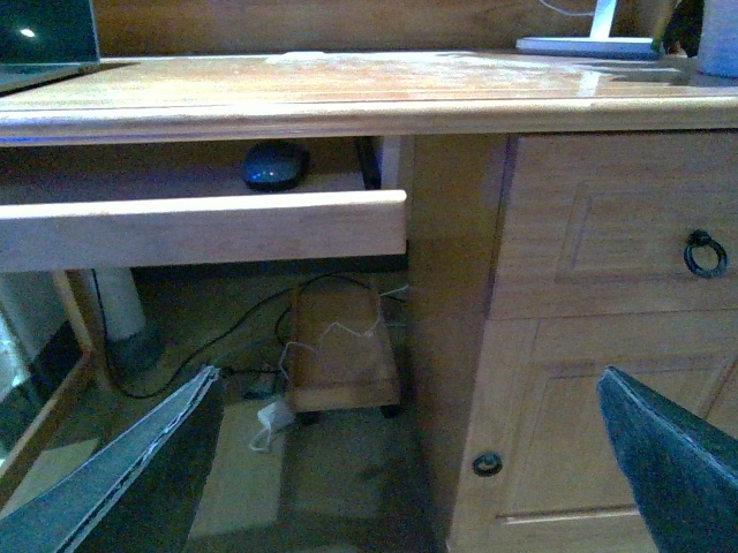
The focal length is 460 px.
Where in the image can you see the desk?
(347,97)

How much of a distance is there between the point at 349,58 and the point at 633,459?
0.71 m

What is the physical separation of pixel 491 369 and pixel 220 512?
665mm

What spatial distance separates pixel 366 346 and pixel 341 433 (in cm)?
22.2

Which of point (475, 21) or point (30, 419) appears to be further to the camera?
point (30, 419)

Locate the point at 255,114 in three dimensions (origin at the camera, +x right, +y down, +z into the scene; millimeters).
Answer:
(-88, -129, 352)

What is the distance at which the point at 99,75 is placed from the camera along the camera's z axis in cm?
53.5

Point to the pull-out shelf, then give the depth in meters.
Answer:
[197,225], 0.319 meters

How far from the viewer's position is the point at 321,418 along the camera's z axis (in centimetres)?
109.3

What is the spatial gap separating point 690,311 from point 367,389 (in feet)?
2.25

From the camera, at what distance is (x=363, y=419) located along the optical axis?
3.565 feet

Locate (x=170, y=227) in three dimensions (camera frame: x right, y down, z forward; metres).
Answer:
(-0.138, -0.038, 0.318)

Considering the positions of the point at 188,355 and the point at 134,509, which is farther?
the point at 188,355

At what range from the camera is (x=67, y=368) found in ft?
3.78

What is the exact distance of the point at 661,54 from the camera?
2.013 ft

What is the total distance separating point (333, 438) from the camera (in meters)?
1.05

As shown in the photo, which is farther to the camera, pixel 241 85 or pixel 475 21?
pixel 475 21

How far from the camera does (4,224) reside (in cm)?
31.0

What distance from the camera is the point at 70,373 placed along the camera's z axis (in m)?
1.13
